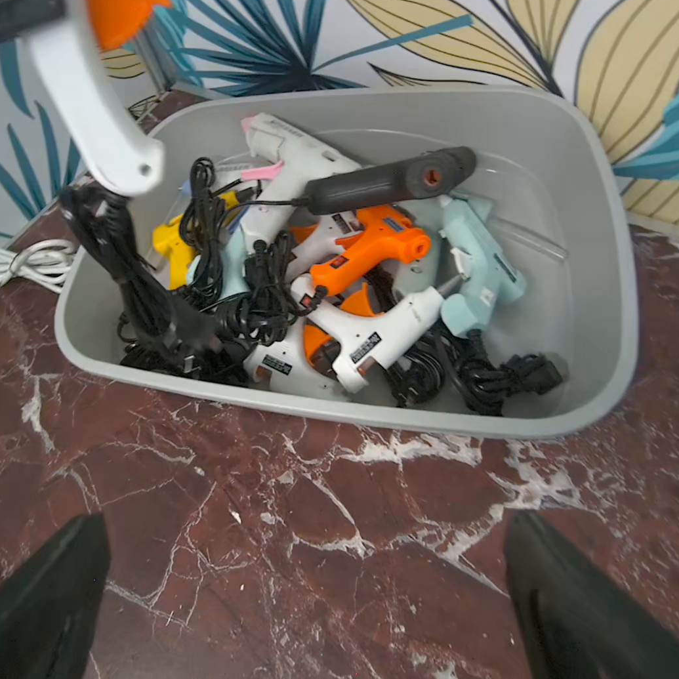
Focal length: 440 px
Q: gripper has to go right for the storage box at x=620, y=250? Format: JSON
A: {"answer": true}
Q: How far in the gripper's pointing direction does the storage box at x=620, y=250 lie beyond the fingertips in millimetres? Format: JSON
A: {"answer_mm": 236}
